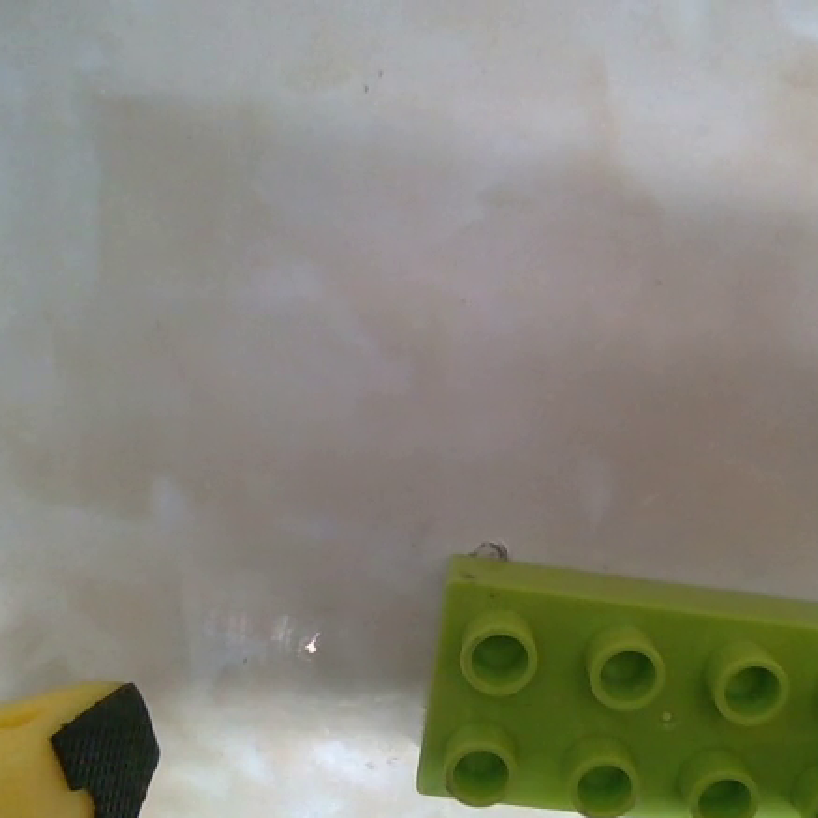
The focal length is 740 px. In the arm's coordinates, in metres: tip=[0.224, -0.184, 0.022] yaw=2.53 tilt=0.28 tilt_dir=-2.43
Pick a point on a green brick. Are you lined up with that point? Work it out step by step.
Green brick: at (667, 702)
Where the gripper would land: (509, 717)
Gap right in the image ≈ 0.020 m
Gap up in the image ≈ 0.002 m
Image right, in the arm's axes = (cos(yaw), sin(yaw)) = (cos(2.53), sin(2.53)) = (-0.819, 0.574)
Image up, in the arm's axes = (-sin(yaw), cos(yaw)) = (-0.574, -0.819)
Move = gap right × image right + gap up × image up = 0.020 × (-0.819, 0.574) + 0.002 × (-0.574, -0.819) = (-0.018, 0.010) m
Goal = tip + move = (0.224, -0.184) + (-0.018, 0.010) = (0.206, -0.174) m
Distance to move = √((-0.018)² + 0.010²) = 0.021 m
Lined up (within 0.02 m)? 0.021 ≥ 0.02, so no
